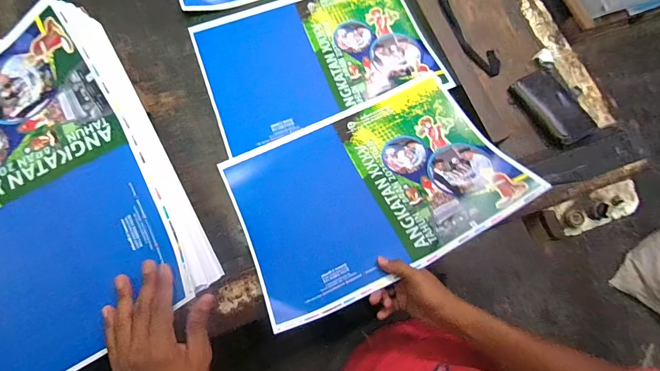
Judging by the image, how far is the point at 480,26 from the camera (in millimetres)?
714

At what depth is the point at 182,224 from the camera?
0.422 metres

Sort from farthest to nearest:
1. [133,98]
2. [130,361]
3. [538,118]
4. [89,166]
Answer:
1. [538,118]
2. [133,98]
3. [89,166]
4. [130,361]

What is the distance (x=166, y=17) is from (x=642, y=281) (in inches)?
68.93

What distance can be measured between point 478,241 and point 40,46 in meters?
1.410

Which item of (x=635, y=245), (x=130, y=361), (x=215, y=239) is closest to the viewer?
(x=130, y=361)

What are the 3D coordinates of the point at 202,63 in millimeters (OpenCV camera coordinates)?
(-256, -246, 679)

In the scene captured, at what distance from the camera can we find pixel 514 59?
693 millimetres

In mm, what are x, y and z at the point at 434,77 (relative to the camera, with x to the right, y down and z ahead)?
(203, -209, 652)

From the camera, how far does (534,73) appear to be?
65.3 centimetres

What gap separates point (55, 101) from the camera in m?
0.457

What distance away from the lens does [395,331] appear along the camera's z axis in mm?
605

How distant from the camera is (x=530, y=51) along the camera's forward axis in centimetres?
69.4

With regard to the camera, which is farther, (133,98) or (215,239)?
(215,239)

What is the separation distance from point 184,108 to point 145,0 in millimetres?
274

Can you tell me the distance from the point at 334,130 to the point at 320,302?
30.7cm

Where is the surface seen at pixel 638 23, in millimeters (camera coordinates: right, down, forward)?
(1452, -762, 1589)

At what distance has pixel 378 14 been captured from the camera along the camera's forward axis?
71.3 centimetres

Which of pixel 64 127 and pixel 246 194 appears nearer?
pixel 64 127

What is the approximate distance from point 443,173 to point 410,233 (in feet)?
0.412

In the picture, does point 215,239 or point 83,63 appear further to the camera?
point 215,239

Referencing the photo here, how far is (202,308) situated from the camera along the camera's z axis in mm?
375

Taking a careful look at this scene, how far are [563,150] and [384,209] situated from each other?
1.183 ft
